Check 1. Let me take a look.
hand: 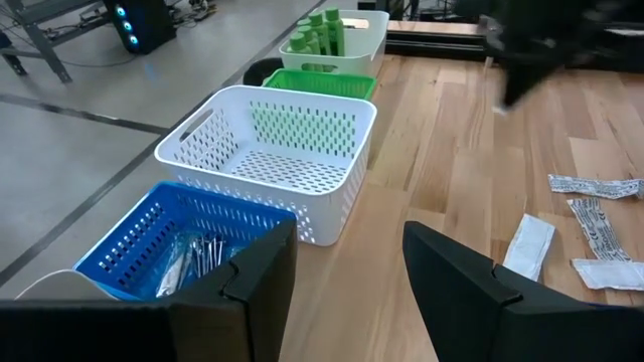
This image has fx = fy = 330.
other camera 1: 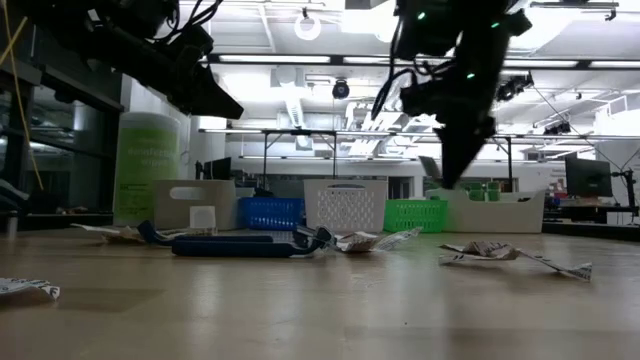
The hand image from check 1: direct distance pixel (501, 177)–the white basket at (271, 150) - 28.1 centimetres.
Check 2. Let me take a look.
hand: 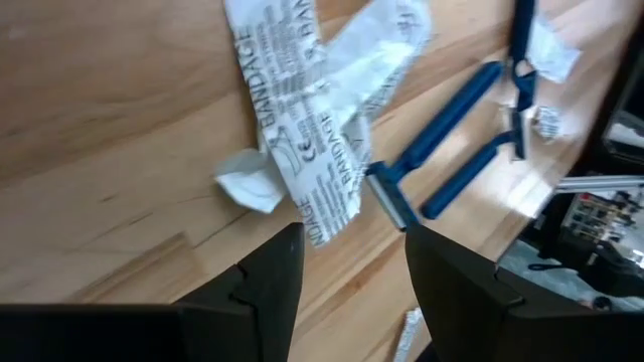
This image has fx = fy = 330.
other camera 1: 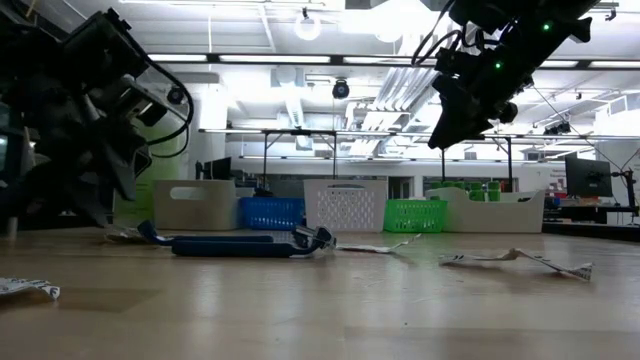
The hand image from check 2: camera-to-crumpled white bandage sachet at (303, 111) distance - 9.7 centimetres.
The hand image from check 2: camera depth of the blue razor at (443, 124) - 16.1 centimetres.
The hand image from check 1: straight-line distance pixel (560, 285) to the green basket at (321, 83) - 37.1 centimetres.
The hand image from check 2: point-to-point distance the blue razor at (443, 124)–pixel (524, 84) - 9.9 centimetres.
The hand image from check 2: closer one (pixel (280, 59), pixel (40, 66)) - Pixel (40, 66).
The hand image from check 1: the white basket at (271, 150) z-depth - 43.3 centimetres.
